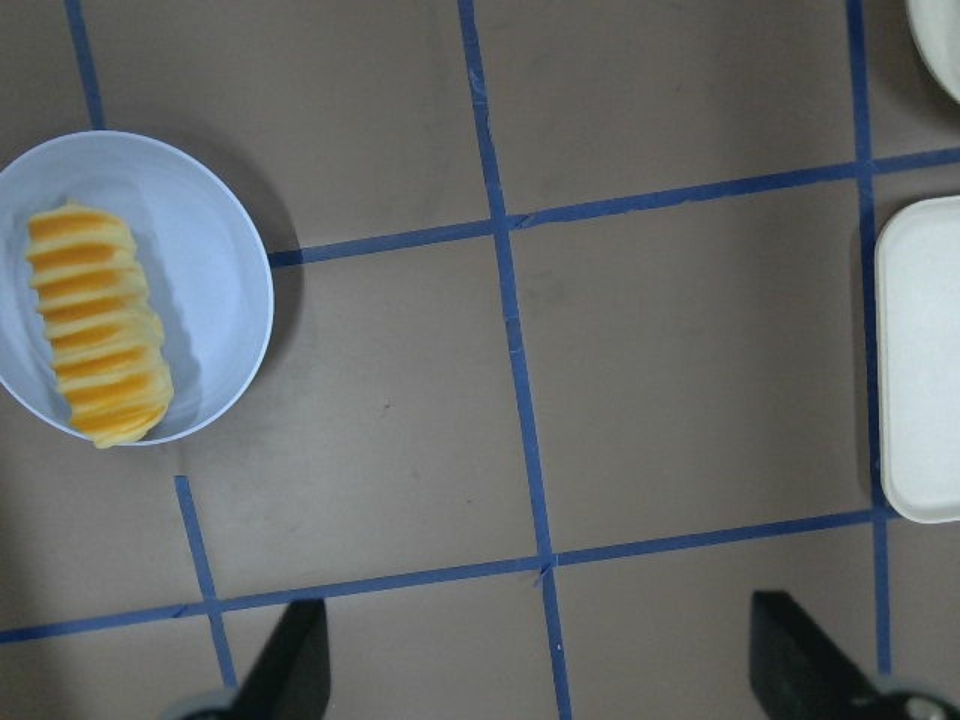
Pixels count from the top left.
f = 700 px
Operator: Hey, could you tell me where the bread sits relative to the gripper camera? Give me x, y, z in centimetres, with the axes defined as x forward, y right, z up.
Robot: (42.8, -23.2, 1.6)
